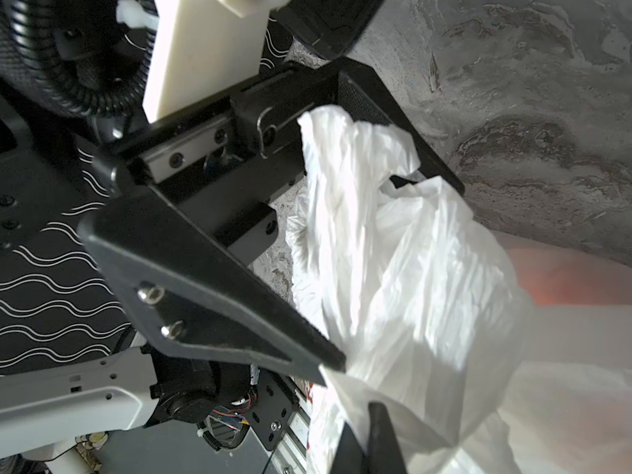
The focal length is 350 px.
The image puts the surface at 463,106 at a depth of 38.3 centimetres.
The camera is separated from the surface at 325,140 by 12.6 centimetres.
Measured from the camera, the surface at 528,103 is 33.5 centimetres away.
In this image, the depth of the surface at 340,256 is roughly 11.3 centimetres.
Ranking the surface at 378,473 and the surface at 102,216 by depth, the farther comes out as the surface at 102,216.
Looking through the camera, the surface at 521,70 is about 34.5 centimetres away.
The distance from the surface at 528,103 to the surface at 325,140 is 32.0 centimetres.
